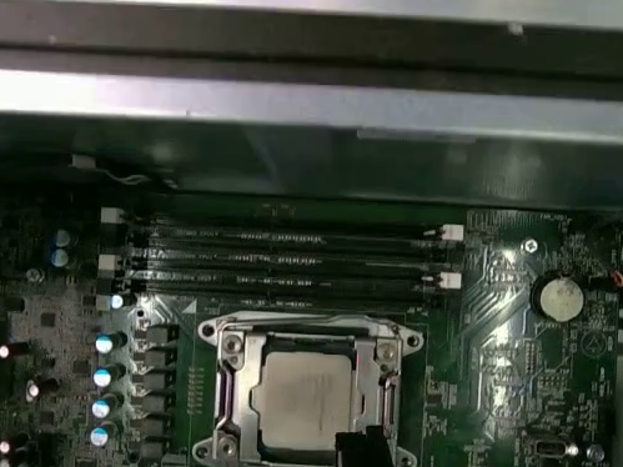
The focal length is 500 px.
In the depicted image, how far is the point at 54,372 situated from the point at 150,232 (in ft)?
0.259

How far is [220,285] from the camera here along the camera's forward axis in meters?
0.228

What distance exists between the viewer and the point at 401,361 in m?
0.220

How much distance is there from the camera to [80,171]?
0.199 m

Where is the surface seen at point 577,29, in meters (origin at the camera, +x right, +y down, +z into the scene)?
(0.043, -0.033, 0.079)

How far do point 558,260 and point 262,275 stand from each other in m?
0.137

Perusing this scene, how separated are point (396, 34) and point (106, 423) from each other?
0.216 meters

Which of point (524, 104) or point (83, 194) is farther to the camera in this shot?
point (83, 194)

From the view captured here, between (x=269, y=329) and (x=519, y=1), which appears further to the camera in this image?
(x=269, y=329)

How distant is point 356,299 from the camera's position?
0.225 meters

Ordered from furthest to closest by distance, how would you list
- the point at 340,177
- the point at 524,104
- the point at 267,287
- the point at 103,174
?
the point at 267,287, the point at 103,174, the point at 340,177, the point at 524,104

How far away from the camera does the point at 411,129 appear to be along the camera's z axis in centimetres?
8.0

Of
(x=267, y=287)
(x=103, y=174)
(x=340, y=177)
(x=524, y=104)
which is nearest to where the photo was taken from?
(x=524, y=104)

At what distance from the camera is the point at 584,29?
0.079 m

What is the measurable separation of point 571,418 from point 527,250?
81 millimetres

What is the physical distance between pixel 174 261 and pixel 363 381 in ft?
0.333

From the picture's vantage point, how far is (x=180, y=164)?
0.181 metres

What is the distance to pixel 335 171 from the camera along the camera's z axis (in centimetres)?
17.2

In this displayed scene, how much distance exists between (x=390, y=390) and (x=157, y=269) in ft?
0.388

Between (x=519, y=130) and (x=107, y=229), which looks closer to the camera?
(x=519, y=130)

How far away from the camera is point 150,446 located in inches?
8.64

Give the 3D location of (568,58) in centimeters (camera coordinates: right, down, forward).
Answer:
(4.1, -2.8, 7.8)

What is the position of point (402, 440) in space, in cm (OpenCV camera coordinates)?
(4.2, 9.5, 22.1)
